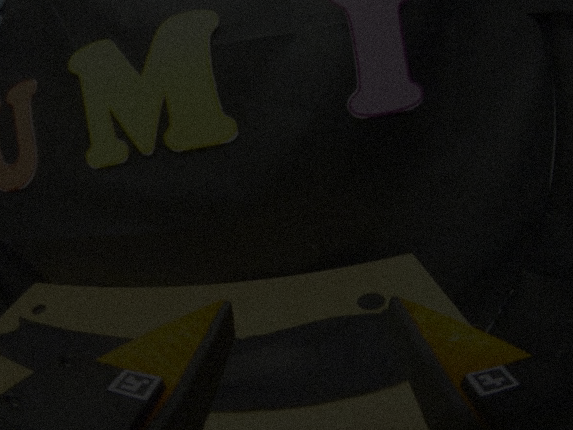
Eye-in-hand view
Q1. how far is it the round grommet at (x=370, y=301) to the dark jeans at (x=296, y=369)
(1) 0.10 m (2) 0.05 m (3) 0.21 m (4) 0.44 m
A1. 3

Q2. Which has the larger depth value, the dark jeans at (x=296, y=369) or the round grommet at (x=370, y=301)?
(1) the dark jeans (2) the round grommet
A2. 2

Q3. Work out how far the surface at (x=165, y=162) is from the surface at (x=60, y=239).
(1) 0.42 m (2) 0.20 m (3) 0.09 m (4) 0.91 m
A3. 1

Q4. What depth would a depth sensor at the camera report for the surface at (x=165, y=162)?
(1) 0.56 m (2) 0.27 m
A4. 1

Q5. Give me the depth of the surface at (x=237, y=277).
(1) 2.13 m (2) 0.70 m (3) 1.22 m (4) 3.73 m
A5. 2

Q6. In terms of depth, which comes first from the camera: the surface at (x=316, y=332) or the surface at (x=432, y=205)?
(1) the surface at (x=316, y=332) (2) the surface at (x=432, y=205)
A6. 1

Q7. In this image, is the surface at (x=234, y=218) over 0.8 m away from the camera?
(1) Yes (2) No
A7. 2

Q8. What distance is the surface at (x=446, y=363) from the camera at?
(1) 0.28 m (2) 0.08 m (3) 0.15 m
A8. 2

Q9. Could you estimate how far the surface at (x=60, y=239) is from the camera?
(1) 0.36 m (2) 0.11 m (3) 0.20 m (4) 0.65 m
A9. 4

